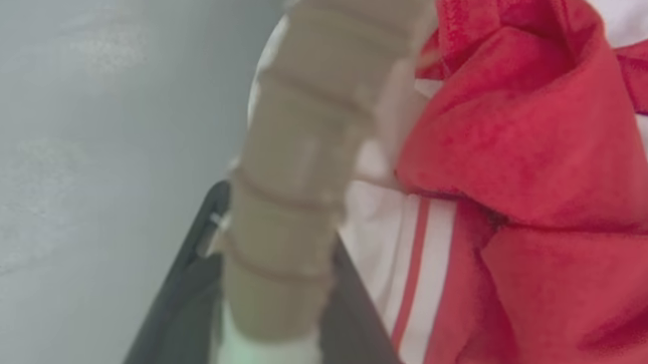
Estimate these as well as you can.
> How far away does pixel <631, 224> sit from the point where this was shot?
17.1cm
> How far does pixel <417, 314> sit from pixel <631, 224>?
7.7cm
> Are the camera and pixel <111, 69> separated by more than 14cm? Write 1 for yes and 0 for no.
1
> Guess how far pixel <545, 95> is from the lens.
16.3cm
